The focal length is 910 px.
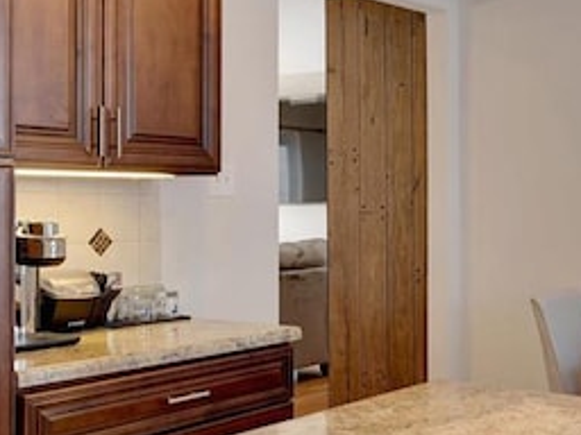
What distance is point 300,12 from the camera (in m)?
6.44

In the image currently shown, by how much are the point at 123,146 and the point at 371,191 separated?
232cm

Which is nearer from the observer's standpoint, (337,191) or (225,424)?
(225,424)

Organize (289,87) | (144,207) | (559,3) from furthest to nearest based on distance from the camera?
(289,87), (559,3), (144,207)

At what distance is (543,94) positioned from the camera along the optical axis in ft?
14.0

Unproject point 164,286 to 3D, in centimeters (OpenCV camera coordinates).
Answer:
(-41, 23, 316)

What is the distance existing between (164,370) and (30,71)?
2.84 ft

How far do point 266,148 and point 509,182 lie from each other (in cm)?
149

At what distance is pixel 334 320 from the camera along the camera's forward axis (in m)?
4.70

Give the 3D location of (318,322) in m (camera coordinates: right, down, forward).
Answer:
(0.22, 0.78, 6.81)

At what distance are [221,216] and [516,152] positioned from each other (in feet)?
5.71

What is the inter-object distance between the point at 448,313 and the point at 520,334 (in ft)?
1.27

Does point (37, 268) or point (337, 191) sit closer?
point (37, 268)

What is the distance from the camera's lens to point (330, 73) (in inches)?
192

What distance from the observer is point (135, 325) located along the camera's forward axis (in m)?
2.96

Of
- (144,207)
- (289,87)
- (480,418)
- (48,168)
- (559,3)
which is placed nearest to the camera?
(480,418)

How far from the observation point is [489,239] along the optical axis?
14.8ft

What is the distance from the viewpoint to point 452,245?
4.58m

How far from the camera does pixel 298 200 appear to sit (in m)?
8.99

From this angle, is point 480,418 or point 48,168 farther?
point 48,168

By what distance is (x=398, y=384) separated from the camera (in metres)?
4.86

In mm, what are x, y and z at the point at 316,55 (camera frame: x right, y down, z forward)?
(241, -1432, 8043)

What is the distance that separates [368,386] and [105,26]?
8.78 feet
